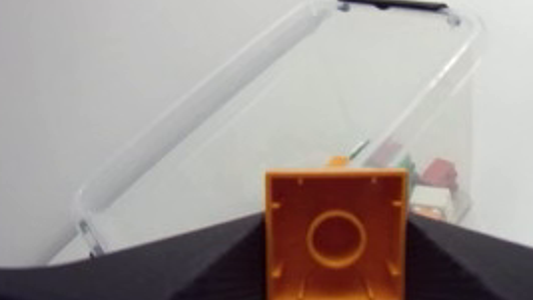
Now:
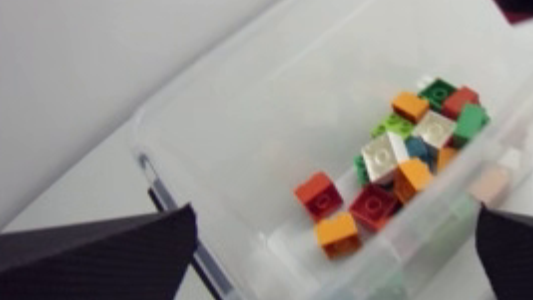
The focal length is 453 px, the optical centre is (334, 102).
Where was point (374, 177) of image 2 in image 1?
hidden
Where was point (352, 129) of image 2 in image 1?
hidden
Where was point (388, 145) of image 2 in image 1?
hidden
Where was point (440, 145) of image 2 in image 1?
hidden
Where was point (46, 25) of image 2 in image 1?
[13, 127]
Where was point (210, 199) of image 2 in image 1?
hidden
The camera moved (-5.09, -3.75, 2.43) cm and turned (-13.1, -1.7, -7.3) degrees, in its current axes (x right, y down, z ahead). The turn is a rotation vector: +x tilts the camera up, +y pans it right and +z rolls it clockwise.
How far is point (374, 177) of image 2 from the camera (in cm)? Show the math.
Match in image 1: hidden, so can't triangulate
Depth ≈ 36.1 cm
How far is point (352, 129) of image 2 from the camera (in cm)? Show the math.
Match in image 1: hidden, so can't triangulate
Depth ≈ 40.4 cm
